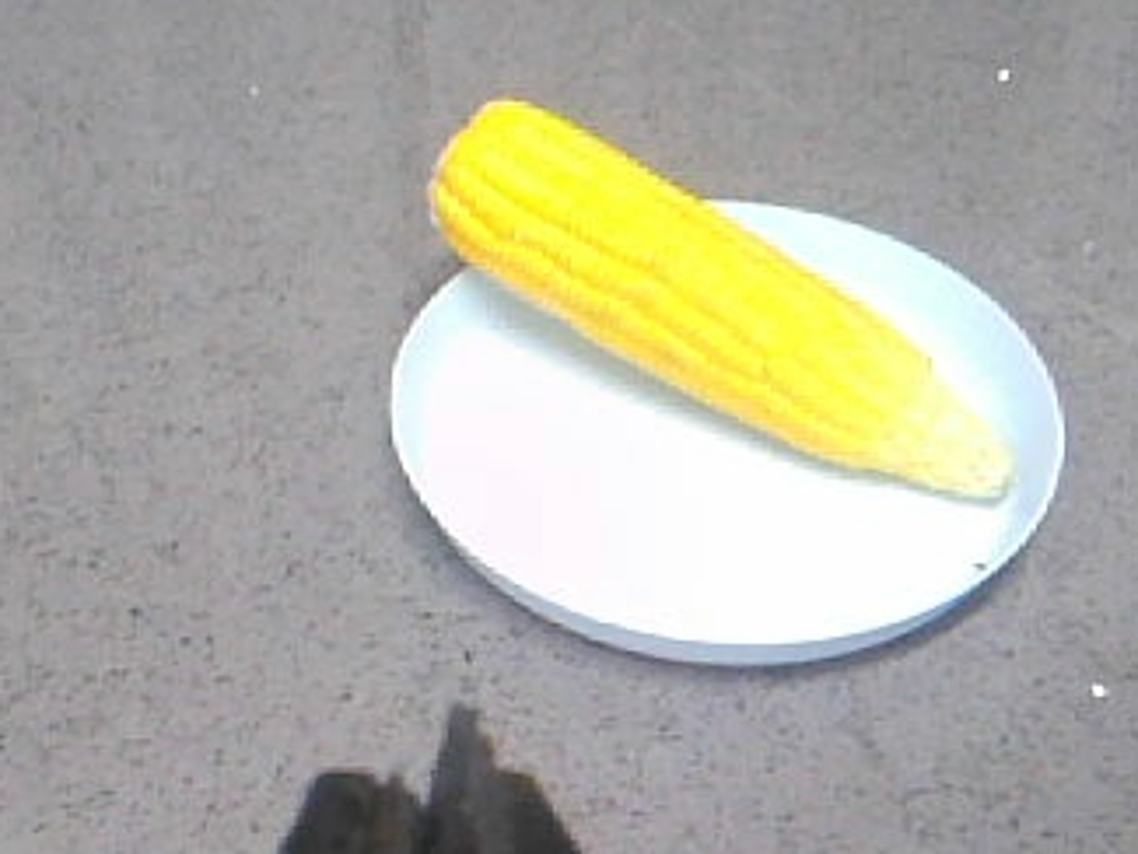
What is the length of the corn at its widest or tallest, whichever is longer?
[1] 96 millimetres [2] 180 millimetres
2
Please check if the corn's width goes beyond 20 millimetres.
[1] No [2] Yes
2
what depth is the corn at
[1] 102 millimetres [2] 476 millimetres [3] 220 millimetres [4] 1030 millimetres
2
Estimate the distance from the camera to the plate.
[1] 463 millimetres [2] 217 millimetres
1
